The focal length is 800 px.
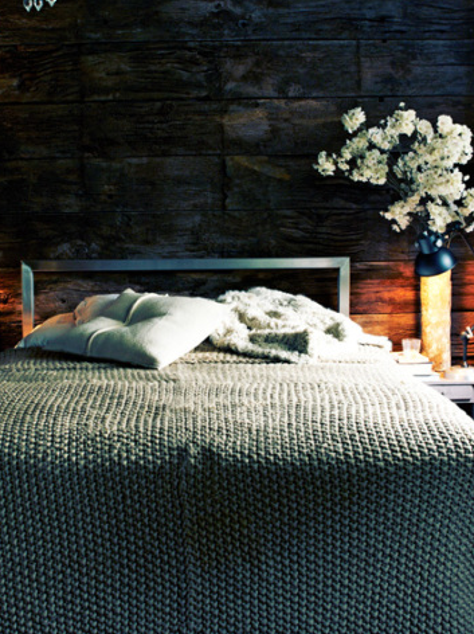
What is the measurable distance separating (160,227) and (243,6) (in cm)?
106

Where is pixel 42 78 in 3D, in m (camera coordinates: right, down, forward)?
(-0.87, -1.06, 3.41)

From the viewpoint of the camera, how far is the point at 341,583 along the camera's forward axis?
1871 mm

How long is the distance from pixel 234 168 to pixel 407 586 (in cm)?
212

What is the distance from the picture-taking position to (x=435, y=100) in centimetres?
360

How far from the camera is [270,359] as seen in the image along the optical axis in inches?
104

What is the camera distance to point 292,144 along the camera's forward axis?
356cm

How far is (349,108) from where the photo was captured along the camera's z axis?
11.6ft

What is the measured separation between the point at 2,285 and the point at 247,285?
3.63 feet

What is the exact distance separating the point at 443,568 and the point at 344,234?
200cm

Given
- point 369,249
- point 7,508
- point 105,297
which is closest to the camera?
point 7,508

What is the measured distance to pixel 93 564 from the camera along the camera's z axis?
184cm

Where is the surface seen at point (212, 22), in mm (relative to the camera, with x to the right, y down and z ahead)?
(-104, -1315, 3441)

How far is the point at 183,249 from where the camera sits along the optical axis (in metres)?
3.58

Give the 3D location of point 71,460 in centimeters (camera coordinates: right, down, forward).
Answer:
(-38, 32, 186)

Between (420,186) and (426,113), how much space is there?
1.78 ft

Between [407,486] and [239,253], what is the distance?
190cm

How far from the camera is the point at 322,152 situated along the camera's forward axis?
11.0 ft

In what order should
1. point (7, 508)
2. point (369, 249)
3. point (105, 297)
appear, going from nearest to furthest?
point (7, 508) → point (105, 297) → point (369, 249)

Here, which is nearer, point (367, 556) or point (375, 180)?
point (367, 556)

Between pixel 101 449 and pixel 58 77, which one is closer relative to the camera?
pixel 101 449

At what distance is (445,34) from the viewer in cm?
356

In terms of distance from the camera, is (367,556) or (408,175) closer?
(367,556)
